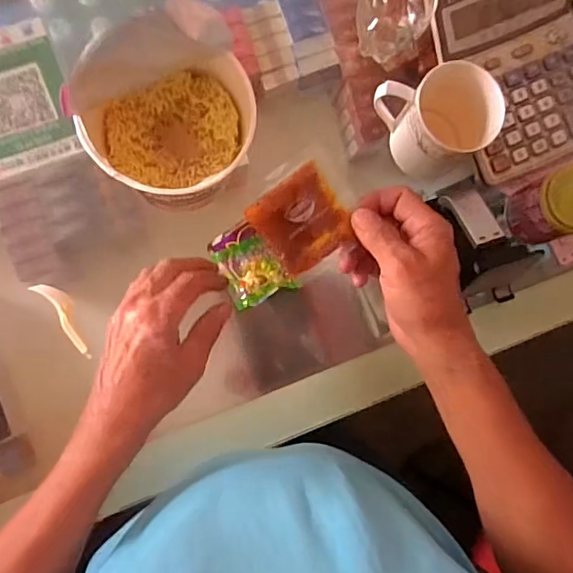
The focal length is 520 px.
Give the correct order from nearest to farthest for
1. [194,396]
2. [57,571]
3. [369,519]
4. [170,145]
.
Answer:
[369,519] < [57,571] < [170,145] < [194,396]

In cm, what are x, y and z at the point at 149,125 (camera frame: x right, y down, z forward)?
(-11.8, -13.7, 45.3)

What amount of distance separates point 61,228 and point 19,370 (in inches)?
9.11

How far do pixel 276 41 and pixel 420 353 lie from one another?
1.730ft

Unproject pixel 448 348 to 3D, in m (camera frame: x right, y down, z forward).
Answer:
(0.116, 0.045, 0.369)

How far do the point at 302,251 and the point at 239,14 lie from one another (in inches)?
18.68

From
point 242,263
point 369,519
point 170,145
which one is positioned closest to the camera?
point 369,519

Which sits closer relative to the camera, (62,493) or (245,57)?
(62,493)

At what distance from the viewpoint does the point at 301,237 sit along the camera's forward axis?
41.2 centimetres

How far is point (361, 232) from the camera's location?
40.6 cm

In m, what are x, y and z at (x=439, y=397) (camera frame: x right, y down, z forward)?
(0.118, 0.087, 0.398)

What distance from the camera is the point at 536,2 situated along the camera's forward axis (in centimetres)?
54.5

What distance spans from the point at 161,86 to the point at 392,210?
0.743ft

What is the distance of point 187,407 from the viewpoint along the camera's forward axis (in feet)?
2.33

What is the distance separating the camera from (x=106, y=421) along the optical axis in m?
0.36

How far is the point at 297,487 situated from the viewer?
1.172 feet

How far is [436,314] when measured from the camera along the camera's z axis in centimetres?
36.8

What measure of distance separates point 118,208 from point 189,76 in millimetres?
242

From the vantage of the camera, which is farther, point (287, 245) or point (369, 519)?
point (287, 245)

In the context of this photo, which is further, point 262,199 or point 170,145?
point 170,145

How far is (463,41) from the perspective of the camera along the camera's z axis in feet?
1.75

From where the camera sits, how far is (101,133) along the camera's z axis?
0.45 meters

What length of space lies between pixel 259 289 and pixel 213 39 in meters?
0.22
